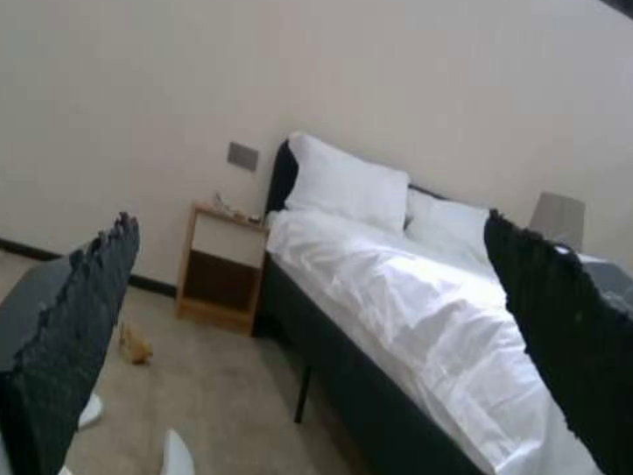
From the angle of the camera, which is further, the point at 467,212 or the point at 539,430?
the point at 467,212

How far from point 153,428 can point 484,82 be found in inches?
100.61

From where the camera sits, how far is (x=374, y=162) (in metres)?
2.729

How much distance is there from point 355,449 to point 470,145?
192.4cm

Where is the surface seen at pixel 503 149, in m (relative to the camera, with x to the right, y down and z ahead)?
(1.260, -0.447, 2.995)

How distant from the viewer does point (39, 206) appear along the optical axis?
213.1 centimetres

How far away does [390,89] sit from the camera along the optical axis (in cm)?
268.7

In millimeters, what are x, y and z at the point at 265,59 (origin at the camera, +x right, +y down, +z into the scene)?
(-294, -768, 2430)

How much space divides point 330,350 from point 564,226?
2027 mm

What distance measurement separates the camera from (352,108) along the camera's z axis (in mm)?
2631

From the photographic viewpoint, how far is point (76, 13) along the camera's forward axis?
2.098 meters

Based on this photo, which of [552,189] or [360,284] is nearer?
[360,284]

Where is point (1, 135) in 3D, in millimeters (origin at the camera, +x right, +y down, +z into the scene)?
(-1615, -393, 2045)

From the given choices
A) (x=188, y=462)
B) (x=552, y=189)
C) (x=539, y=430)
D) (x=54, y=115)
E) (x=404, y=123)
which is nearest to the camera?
(x=539, y=430)

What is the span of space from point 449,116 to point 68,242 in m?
2.356

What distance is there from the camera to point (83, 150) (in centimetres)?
217.8

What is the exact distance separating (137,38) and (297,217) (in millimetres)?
1152

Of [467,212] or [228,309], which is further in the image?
[467,212]

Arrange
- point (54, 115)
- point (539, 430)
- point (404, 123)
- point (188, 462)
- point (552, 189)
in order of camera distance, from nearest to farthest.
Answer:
point (539, 430)
point (188, 462)
point (54, 115)
point (404, 123)
point (552, 189)

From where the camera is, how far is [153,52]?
2242mm

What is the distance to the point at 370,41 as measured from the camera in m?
2.601

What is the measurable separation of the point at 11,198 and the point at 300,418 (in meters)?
1.738

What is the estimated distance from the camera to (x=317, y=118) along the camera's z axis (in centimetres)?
257.5
